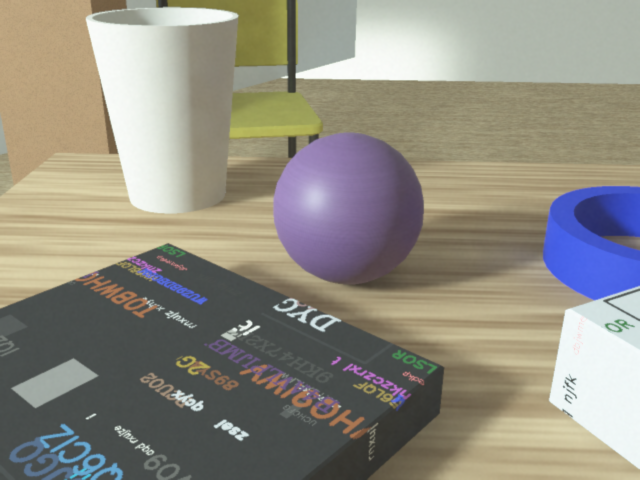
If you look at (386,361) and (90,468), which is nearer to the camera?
(90,468)

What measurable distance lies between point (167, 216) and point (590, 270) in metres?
0.22

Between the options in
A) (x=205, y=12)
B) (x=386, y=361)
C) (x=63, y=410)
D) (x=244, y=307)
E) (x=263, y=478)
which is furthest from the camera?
(x=205, y=12)

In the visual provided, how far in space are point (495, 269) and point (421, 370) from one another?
124 millimetres

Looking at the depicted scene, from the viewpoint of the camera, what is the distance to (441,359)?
0.856ft

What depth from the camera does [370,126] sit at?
3.57 m

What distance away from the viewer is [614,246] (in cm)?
29.7

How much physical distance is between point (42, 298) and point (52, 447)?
8.7cm

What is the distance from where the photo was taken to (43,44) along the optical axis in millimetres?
1431

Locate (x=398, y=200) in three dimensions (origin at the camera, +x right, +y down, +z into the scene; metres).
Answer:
(0.032, -0.016, 0.281)

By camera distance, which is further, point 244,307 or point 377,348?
point 244,307

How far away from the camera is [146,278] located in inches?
10.80

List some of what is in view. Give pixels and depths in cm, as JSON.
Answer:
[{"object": "ball", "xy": [348, 208], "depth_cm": 27.4}]

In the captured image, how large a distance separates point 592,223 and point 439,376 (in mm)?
179

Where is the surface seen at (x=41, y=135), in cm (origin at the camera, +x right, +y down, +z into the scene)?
(-60.8, -22.8, 151.3)

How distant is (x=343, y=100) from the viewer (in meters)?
4.08

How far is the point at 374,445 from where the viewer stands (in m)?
0.20

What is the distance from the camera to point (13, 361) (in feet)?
0.73
